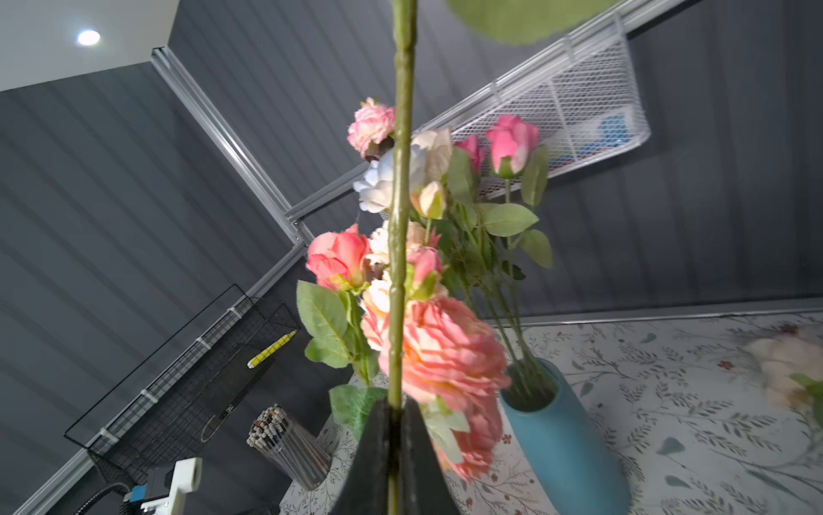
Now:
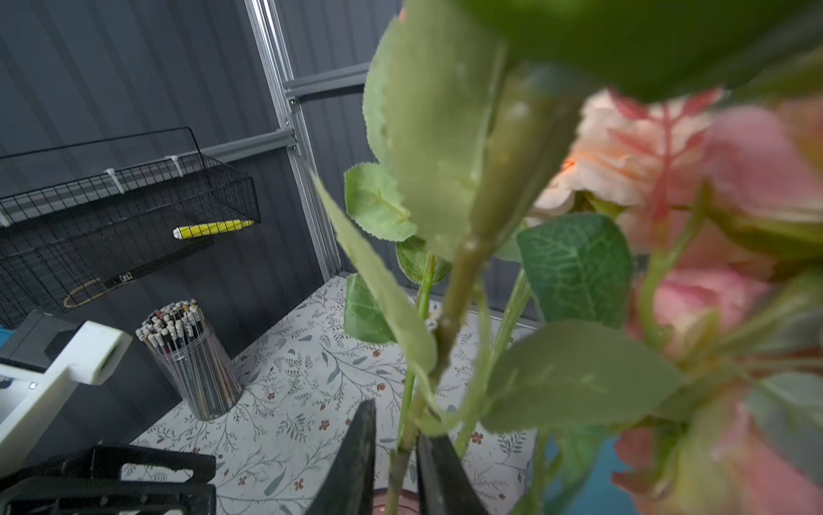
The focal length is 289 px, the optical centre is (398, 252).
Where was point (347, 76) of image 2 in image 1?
[325, 194]
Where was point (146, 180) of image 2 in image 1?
[221, 332]
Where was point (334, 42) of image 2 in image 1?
[307, 175]
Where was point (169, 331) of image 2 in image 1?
[266, 433]
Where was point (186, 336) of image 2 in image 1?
[278, 432]
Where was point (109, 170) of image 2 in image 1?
[198, 338]
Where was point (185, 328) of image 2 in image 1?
[276, 427]
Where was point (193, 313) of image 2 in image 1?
[277, 414]
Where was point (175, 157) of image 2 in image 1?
[233, 308]
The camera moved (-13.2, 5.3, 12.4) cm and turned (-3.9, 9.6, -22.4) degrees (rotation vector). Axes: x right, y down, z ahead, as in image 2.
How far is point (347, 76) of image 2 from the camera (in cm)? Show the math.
Same point in image 1: (325, 194)
Lens distortion: small, but non-square pixels can throw off triangulation
Depth by eye ≈ 57.3 cm
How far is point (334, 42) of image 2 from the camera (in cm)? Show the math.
Same point in image 1: (307, 175)
Lens distortion: small, but non-square pixels can throw off triangulation
Depth by eye ≈ 58.4 cm
